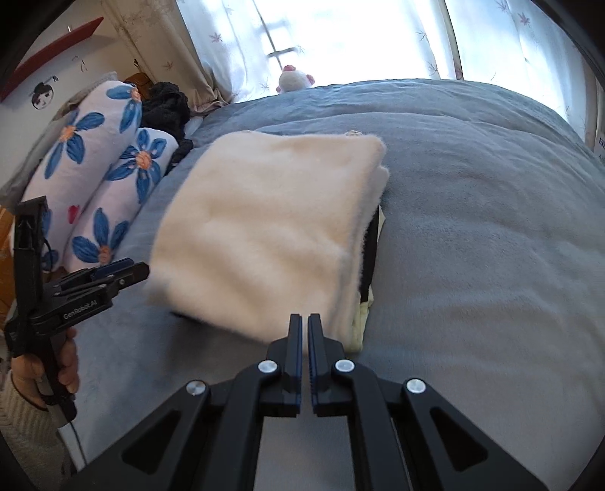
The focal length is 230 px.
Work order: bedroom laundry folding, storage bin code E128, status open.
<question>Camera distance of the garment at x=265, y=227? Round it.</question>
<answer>25cm, roughly.</answer>
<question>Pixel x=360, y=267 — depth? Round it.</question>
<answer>Roughly 23cm.</answer>
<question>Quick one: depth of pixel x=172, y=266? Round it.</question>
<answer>About 26cm.</answer>
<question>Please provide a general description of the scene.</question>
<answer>The photo shows a bed with a grey-blue cover, on which a neat stack of folded, soft cream-coloured fabric has been placed. Pillows with a blue floral pattern lie on the left, and bright windows with light curtains are in the background. A hand holding a black gripper device is visible at the left, and a pair of dark gripper jaws extends from the bottom edge.</answer>
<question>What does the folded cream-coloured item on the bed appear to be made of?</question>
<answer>It appears to be made of a soft, fuzzy fabric.</answer>
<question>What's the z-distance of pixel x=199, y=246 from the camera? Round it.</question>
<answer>Roughly 25cm.</answer>
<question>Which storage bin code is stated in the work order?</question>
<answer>The storage bin code stated in the work order is E128.</answer>
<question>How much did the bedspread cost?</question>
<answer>The photo cannot show that.</answer>
